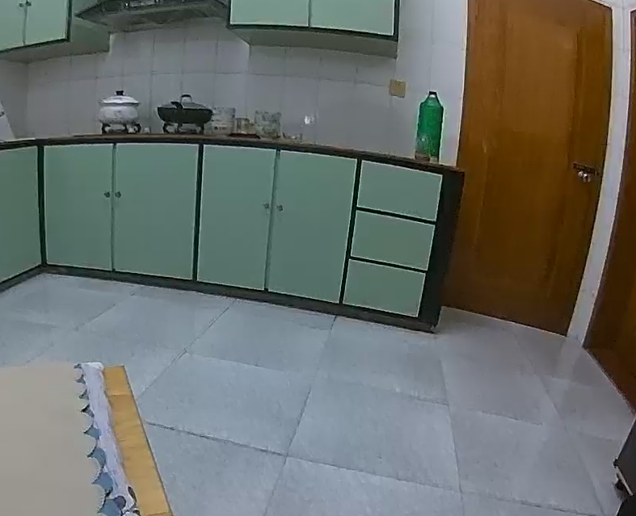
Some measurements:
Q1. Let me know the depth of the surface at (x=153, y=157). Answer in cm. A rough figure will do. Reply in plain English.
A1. The distance between the lens and the surface at (x=153, y=157) is 226 centimetres.

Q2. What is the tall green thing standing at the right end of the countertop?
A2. It is a green bottle.

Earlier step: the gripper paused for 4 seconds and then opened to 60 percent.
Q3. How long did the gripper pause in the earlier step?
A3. It paused for 4 seconds.

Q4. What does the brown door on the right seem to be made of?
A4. It seems to be made of wood.

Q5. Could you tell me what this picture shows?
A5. It shows a kitchen with pale green cabinets, pots and glassware along the counter, a brown door, a tiled floor and the corner of a covered table in the foreground.

